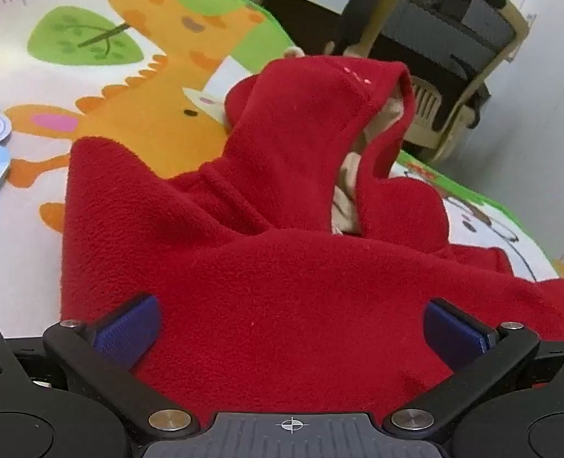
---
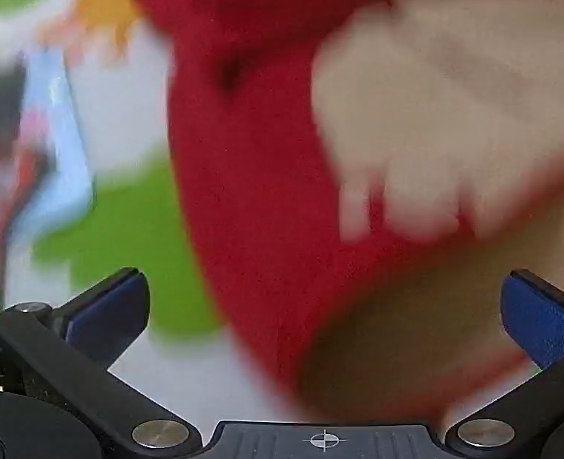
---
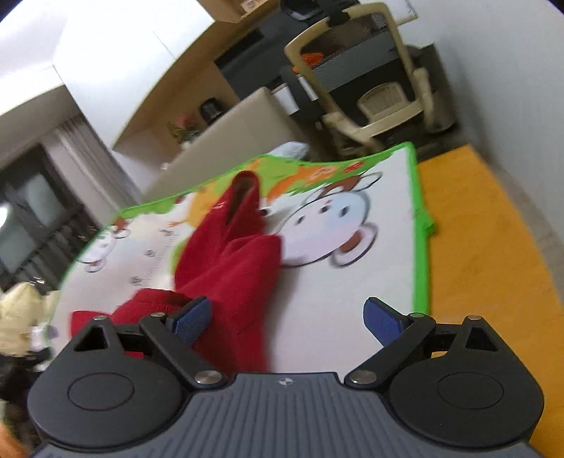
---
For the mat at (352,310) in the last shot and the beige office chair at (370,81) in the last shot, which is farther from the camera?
The beige office chair

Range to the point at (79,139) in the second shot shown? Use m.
0.345 meters

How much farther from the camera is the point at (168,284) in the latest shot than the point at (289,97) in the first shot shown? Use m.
0.350 meters

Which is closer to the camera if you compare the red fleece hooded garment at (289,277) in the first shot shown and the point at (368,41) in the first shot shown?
The red fleece hooded garment at (289,277) in the first shot shown

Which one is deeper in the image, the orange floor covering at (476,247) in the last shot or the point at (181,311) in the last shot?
The orange floor covering at (476,247) in the last shot

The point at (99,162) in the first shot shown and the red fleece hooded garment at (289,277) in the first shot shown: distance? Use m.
0.096 meters

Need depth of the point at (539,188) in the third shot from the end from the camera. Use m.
1.035 meters

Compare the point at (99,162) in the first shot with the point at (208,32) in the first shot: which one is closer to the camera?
The point at (99,162) in the first shot

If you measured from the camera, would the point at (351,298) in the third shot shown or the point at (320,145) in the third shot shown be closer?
The point at (351,298) in the third shot shown

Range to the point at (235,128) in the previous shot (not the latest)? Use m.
0.288 meters

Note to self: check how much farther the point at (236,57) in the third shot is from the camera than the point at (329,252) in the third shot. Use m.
1.209 meters

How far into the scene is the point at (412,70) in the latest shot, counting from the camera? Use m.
0.837 meters

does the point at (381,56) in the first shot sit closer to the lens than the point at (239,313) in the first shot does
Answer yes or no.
No

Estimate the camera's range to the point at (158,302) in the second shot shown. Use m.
0.252 meters

